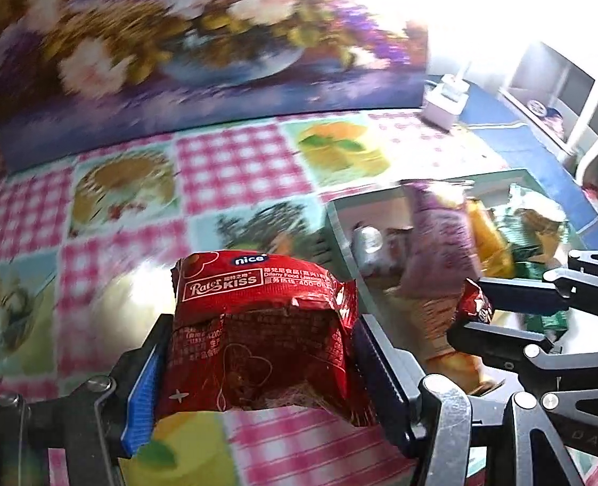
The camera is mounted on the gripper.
the point at (177, 132) z distance from camera ... 34.9 centimeters
measured depth of the point at (325, 373) ... 9.3 centimeters
the red pouch at (260, 333) distance from lens ... 9.3 centimeters
farther from lens, the point at (310, 311) or the point at (465, 178) ... the point at (465, 178)
the point at (284, 111) minus the point at (46, 35) depth ... 16.2 centimeters
